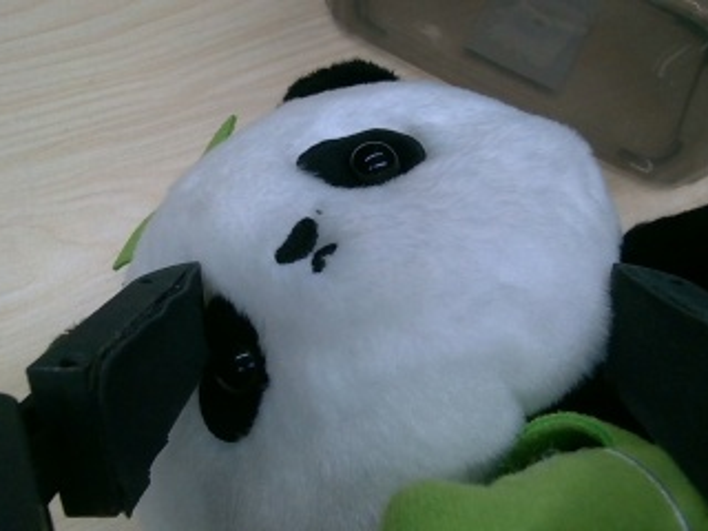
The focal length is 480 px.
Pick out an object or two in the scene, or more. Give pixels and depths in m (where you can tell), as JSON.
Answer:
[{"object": "translucent brown bin", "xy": [602, 78], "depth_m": 0.237}, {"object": "green scarf", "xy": [512, 485]}, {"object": "black-and-white panda", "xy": [392, 321], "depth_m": 0.073}]

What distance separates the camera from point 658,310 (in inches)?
2.96

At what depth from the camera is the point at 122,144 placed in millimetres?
204

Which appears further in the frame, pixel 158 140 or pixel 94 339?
pixel 158 140

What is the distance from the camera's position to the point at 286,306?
80mm

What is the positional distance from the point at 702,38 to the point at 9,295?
348 mm

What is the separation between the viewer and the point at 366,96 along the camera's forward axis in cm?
10.6

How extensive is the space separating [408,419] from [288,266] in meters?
0.031

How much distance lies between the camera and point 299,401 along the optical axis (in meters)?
0.076

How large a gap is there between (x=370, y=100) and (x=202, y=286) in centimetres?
5.3

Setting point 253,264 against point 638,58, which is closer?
point 253,264

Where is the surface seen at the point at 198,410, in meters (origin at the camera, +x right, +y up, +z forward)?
(-0.029, -0.027, 0.089)

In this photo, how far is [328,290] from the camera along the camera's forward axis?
77 mm

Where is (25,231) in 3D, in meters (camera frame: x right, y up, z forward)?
(-0.128, 0.013, 0.187)

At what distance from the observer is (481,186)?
3.35 inches

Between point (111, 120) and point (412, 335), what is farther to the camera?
point (111, 120)

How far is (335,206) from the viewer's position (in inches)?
3.35

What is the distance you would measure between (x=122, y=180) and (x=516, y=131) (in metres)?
0.164
